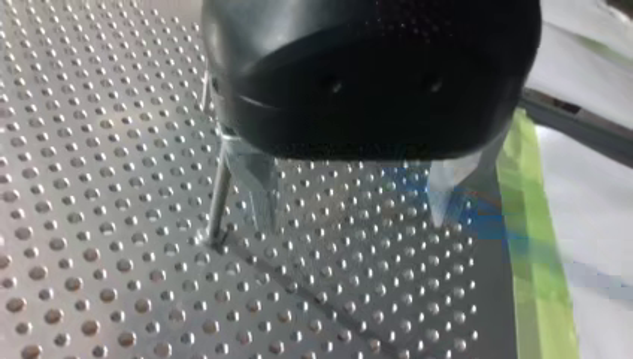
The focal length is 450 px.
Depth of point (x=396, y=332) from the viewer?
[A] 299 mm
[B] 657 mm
[A] 299 mm
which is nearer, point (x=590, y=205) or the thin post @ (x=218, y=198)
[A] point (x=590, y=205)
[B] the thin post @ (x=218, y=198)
[B] the thin post @ (x=218, y=198)
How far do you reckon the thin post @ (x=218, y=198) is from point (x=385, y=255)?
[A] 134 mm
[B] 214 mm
[A] 134 mm
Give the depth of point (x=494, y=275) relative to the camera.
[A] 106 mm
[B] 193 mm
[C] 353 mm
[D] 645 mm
[C] 353 mm
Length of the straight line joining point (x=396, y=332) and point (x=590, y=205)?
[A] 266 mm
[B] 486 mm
[A] 266 mm
